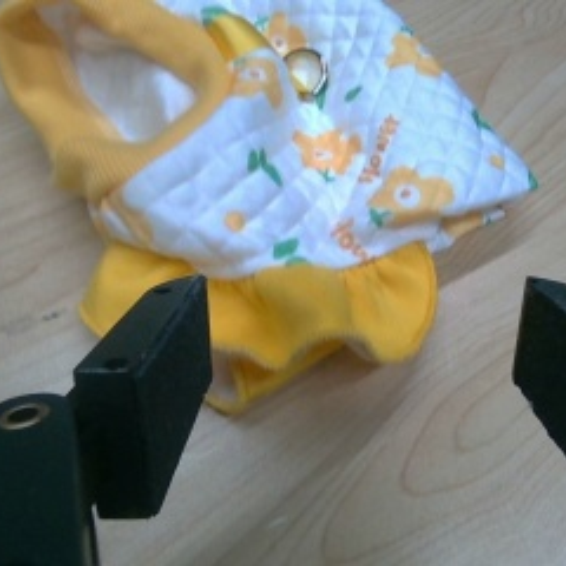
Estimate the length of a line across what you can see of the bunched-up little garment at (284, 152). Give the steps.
True size ≈ 14.0 cm
Edges: (92, 218), (460, 94)
Apparent size = sqrt((460 - 92)^2 + (218 - 94)^2) = 388 px
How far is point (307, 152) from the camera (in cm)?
19.7
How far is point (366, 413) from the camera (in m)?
0.159
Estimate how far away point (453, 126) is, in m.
0.186
